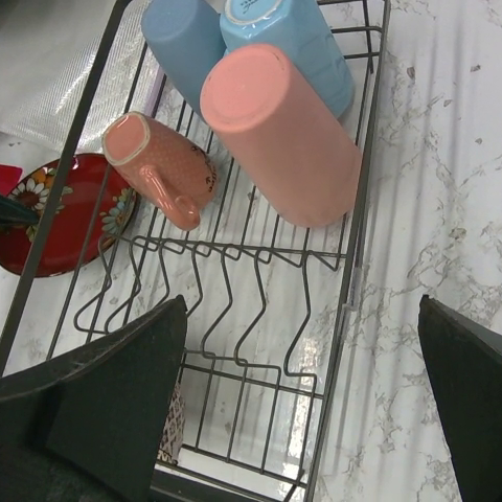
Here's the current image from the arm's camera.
If the gripper were to line up with the rack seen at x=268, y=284, would it shift left or right?
(A) right
(B) left

(B) left

how far in front of the tool tip is the rack, along the approach
(A) 13.5 centimeters
(B) 27.3 centimeters

(A) 13.5 centimeters

Could you say whether the tall salmon-pink ceramic tumbler seen at x=260, y=107 or the salmon mug seen at x=156, y=159 is closer to the end effector tips?
(A) the tall salmon-pink ceramic tumbler
(B) the salmon mug

(A) the tall salmon-pink ceramic tumbler

